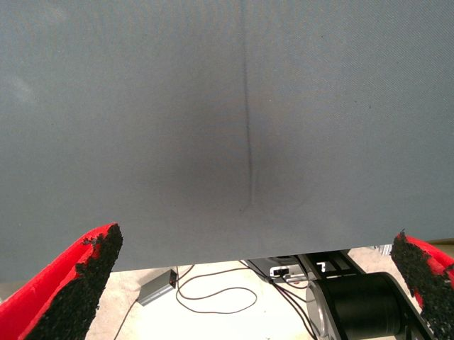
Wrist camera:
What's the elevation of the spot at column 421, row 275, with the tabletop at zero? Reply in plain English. Measured up from the tabletop, the spot at column 421, row 275 is at 171 millimeters.
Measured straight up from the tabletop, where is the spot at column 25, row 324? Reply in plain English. Measured up from the tabletop, the spot at column 25, row 324 is at 184 millimeters.
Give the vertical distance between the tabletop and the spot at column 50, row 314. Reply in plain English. The spot at column 50, row 314 is 183 millimeters above the tabletop.
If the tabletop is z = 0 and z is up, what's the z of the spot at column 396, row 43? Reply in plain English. The spot at column 396, row 43 is 0 millimeters above the tabletop.
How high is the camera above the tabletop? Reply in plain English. The camera is 229 millimeters above the tabletop.
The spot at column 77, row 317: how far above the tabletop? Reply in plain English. Relative to the tabletop, the height of the spot at column 77, row 317 is 178 millimeters.
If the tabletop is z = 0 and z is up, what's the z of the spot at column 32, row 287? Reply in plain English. Measured up from the tabletop, the spot at column 32, row 287 is at 177 millimeters.
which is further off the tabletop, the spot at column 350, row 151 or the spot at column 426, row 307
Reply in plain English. Of the spot at column 350, row 151 and the spot at column 426, row 307, the spot at column 426, row 307 is higher.
